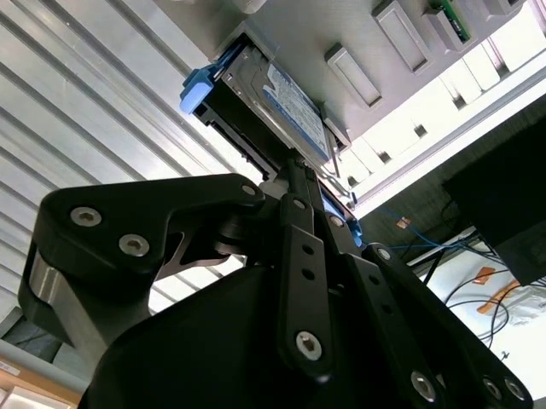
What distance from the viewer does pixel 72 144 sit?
0.333 m

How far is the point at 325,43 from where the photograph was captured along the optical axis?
0.881 ft

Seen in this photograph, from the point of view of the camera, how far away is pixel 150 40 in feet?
0.922

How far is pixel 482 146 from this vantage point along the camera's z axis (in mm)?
1161

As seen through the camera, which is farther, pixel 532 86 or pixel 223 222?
pixel 532 86

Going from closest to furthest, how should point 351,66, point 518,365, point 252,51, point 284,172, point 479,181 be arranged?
point 284,172 → point 252,51 → point 351,66 → point 479,181 → point 518,365

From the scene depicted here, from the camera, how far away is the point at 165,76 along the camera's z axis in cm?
29.6

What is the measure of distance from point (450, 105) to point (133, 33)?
281mm

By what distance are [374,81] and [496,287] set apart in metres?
1.380

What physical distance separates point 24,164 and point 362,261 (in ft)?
1.248

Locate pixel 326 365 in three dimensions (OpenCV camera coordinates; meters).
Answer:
(0.010, 0.031, 0.064)

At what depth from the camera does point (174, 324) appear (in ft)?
0.215

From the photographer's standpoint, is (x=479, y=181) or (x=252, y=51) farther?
(x=479, y=181)

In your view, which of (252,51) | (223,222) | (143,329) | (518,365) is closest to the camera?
(143,329)

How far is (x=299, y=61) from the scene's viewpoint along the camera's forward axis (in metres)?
0.276

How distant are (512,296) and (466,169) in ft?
1.909

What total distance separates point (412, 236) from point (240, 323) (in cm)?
144.3

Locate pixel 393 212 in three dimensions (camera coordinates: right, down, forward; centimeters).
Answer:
(47.9, 3.9, 133.0)

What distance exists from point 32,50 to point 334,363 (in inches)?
13.90

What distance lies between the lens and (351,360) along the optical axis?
7.4 centimetres

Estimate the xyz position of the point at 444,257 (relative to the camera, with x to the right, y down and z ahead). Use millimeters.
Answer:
(643, 206, 1250)

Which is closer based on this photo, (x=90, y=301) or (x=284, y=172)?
(x=90, y=301)

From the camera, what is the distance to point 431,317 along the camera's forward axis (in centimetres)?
9.3
